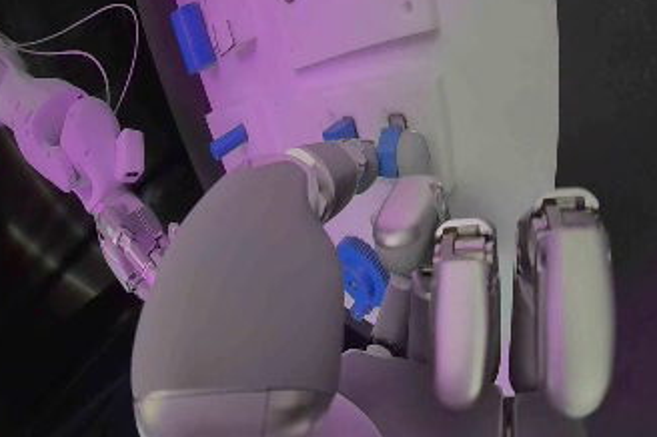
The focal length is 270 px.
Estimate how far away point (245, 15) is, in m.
0.19
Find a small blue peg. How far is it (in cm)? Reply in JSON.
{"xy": [391, 145], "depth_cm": 12.9}
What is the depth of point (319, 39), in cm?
15.0
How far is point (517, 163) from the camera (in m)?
0.12
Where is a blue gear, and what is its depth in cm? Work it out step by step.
Position in the image: (355, 275)
Edge pixels: (360, 239), (370, 310)
Apparent size = √((370 - 360)² + (310 - 239)²) = 72 px
Real size ≈ 6.0 cm
Depth = focal length × real size / apparent size = 270 × 6.0 / 72 = 22.5 cm
